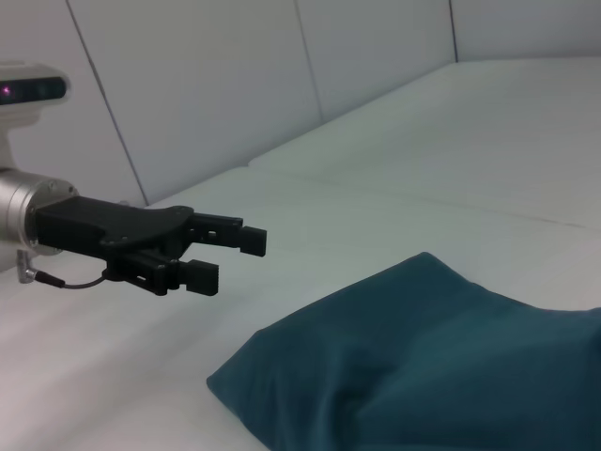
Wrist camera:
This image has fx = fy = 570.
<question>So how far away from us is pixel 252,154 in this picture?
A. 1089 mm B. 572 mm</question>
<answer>A</answer>
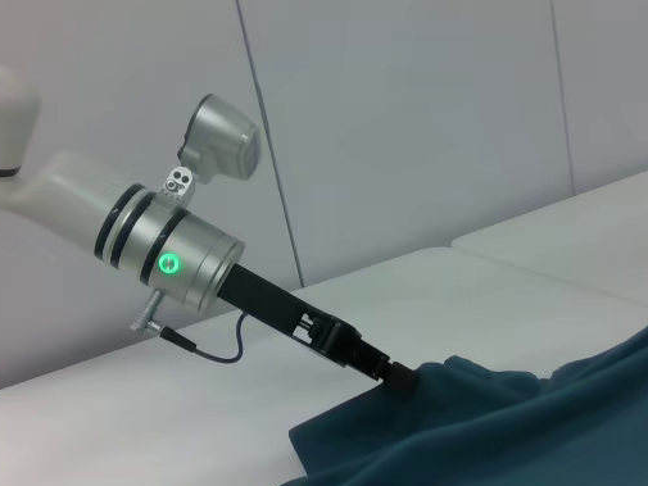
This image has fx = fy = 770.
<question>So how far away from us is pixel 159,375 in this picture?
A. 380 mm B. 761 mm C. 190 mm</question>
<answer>B</answer>
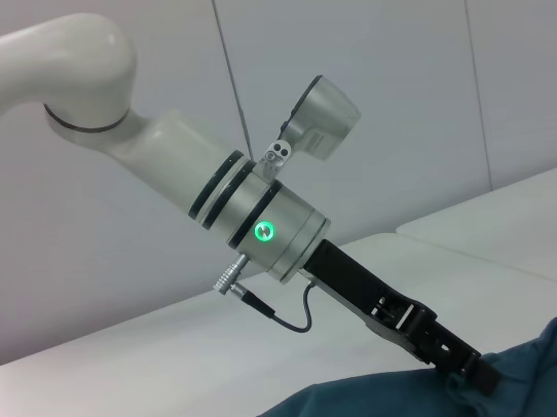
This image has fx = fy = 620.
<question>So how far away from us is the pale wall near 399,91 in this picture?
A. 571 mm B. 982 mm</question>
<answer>B</answer>
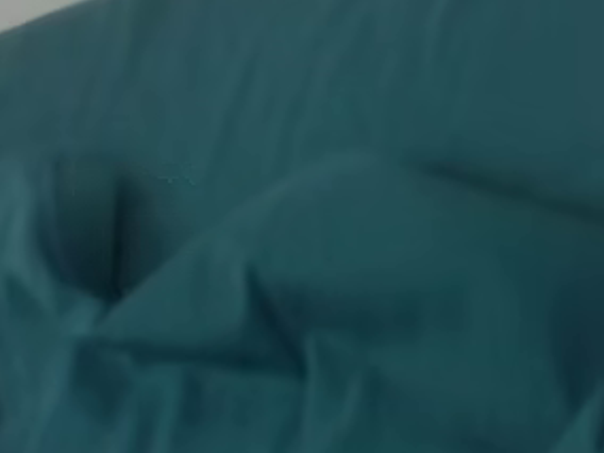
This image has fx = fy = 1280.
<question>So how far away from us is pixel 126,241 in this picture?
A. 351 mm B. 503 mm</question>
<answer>B</answer>
